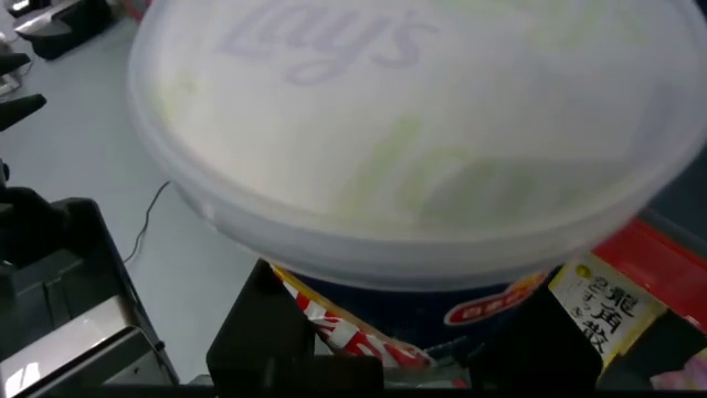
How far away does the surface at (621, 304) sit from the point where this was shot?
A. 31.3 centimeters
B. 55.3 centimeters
B.
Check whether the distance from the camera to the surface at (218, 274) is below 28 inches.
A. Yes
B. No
B.
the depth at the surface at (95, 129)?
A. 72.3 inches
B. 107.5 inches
A.
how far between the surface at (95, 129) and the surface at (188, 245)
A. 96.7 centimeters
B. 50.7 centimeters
A.
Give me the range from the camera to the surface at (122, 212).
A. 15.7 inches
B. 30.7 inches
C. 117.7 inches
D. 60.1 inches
D.
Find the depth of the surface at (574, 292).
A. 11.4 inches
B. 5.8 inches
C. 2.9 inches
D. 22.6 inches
D.
